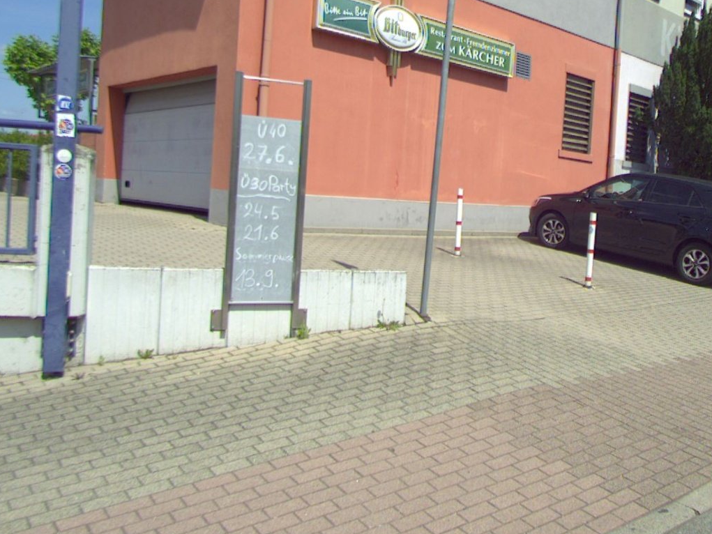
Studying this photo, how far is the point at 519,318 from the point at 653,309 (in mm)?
2102

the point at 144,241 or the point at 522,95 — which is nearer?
the point at 144,241

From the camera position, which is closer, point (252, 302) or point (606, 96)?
point (252, 302)

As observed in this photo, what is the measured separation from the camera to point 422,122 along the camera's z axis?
36.6 feet

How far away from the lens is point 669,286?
29.6ft

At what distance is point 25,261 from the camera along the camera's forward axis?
5.20m

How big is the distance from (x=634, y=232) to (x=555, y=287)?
9.40 feet

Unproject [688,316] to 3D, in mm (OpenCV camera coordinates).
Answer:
(3704, 544, 7420)

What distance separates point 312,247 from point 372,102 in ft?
9.76

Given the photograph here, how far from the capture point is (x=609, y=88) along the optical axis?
46.9ft

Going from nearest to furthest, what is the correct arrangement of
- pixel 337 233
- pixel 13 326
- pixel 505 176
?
pixel 13 326
pixel 337 233
pixel 505 176

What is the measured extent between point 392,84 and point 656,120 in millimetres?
7487

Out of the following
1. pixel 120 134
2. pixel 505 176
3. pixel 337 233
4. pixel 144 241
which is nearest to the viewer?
pixel 144 241

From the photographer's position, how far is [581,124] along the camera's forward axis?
45.7 ft

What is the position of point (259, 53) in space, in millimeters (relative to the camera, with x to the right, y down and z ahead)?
(-1291, -2771, 9348)

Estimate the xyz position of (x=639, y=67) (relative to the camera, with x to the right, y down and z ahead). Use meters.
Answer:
(6.44, -4.35, 14.92)

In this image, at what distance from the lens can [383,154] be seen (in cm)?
1077

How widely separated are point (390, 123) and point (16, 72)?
1989cm

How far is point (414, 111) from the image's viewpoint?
36.2 ft

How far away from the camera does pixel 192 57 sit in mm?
10214

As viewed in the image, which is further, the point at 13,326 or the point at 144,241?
the point at 144,241

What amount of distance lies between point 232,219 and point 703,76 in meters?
12.7

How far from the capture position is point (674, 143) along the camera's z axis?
48.1 feet
